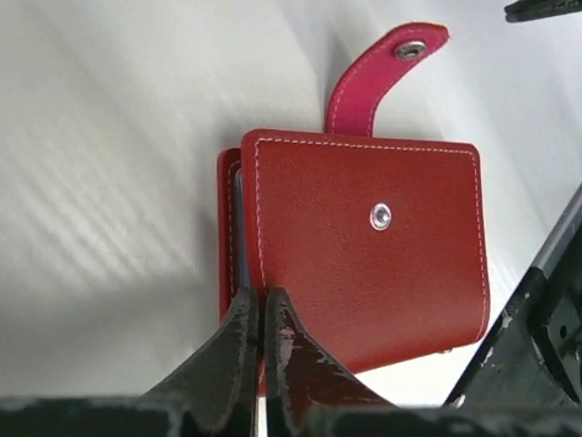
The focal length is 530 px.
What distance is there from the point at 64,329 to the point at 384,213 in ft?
0.33

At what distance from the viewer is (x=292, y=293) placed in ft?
0.49

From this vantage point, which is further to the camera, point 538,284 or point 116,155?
point 538,284

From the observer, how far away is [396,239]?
17.3 centimetres

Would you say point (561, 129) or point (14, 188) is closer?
point (14, 188)

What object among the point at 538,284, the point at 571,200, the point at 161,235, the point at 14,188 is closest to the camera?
the point at 14,188

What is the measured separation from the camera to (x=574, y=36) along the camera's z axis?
28.0 centimetres

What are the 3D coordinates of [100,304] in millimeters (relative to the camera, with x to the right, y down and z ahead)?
(-50, 23, 137)

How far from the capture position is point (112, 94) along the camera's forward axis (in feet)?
0.46

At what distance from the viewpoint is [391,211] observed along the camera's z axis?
0.566 ft

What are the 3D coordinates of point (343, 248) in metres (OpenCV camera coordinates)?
(0.016, 0.009, 0.161)

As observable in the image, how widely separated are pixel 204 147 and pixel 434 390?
0.14m

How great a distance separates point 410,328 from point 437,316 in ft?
0.04

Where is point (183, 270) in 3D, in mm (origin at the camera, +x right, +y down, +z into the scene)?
(-31, 15, 151)

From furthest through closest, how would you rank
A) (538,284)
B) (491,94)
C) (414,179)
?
1. (538,284)
2. (491,94)
3. (414,179)

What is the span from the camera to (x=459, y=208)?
189 millimetres

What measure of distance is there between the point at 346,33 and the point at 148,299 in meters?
0.11

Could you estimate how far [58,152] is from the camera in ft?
0.43

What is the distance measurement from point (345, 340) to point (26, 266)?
0.296 ft

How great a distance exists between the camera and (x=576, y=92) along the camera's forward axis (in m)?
0.28

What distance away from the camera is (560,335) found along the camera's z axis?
25.5cm

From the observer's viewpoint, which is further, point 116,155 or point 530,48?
point 530,48

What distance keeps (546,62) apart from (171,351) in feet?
0.74
